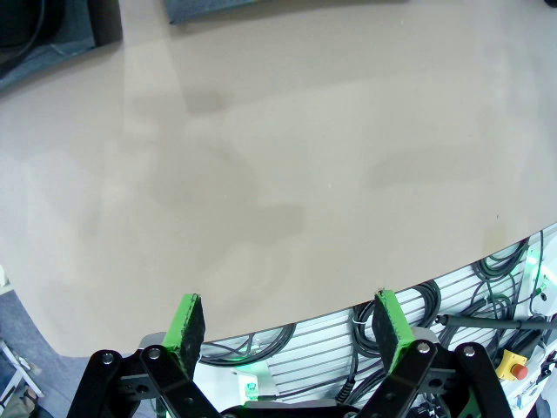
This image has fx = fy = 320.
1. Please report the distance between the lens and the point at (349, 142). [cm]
27.0 cm.
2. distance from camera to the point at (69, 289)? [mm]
287 mm.
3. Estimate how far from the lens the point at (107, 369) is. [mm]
84 mm.
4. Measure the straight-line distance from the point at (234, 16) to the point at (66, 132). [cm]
18.1 cm.
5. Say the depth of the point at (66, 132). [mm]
235 mm.
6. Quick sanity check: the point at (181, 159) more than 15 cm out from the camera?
Yes.
